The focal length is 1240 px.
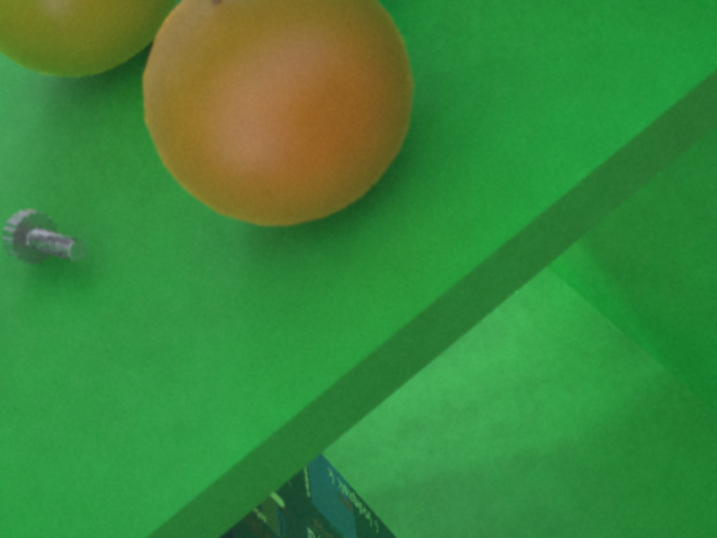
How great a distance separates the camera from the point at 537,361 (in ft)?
1.98

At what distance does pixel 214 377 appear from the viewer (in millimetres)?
279

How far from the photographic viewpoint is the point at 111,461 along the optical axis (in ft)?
0.91

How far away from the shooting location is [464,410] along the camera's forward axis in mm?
605

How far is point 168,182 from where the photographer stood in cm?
33.1

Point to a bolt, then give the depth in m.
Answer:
(38, 239), 0.324 m

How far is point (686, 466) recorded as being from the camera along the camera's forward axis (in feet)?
1.76

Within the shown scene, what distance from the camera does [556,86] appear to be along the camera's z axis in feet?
0.95

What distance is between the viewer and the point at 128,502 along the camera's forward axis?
267 millimetres
